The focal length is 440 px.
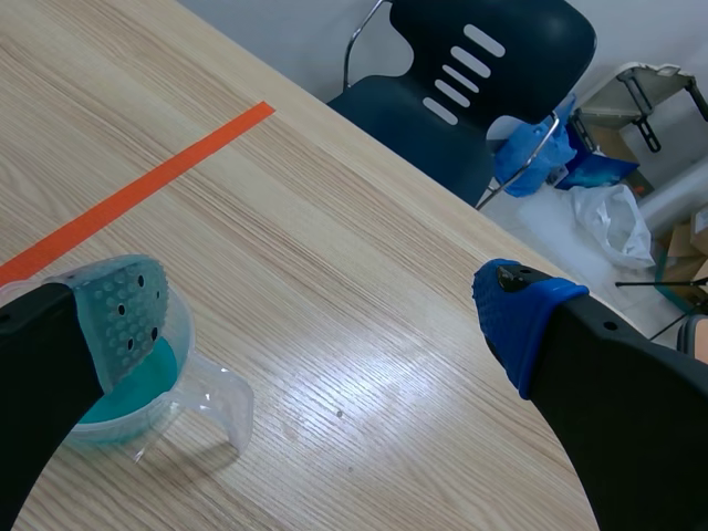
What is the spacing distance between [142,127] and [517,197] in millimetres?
1925

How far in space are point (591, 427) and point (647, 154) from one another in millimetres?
2852

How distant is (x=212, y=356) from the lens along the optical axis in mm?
322

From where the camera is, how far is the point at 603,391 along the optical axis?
7.6 centimetres

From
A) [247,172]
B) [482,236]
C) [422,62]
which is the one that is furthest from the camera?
[422,62]

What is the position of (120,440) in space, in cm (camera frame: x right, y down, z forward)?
(-15.2, 11.2, 27.0)

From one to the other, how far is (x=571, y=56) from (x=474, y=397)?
858mm

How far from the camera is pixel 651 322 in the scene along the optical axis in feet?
6.42

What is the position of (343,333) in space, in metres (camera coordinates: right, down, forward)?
(-0.015, 0.060, 0.371)

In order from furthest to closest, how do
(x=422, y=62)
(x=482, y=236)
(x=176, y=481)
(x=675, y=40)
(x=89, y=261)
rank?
(x=675, y=40) → (x=422, y=62) → (x=482, y=236) → (x=89, y=261) → (x=176, y=481)

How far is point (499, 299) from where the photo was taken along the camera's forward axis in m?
0.11

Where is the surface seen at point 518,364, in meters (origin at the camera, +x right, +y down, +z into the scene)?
(0.037, 0.024, 0.101)

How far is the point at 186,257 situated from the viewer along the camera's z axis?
357mm

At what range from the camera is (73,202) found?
0.35 m

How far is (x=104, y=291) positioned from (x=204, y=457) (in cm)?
22.9

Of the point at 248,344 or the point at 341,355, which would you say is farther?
the point at 341,355

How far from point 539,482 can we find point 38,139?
20.31 inches

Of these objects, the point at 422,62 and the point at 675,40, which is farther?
the point at 675,40

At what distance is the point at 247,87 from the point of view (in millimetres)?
496

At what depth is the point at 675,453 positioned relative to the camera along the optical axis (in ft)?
0.20

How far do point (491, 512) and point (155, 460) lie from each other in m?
0.25

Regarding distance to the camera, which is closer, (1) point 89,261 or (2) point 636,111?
(1) point 89,261

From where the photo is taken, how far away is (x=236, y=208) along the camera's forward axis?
1.314 ft
